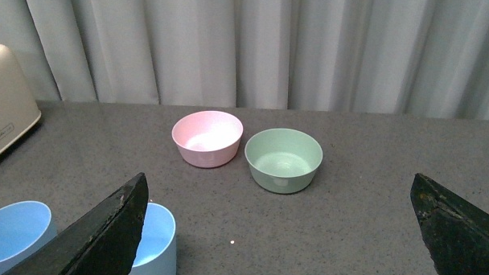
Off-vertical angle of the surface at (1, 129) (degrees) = 2
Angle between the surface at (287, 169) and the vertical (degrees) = 82
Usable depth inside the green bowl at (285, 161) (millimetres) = 44
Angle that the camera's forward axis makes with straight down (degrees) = 55
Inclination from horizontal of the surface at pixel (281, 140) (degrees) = 68
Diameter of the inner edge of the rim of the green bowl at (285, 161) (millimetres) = 111
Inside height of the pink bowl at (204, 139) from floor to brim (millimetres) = 46
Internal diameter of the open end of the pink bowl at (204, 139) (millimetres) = 115
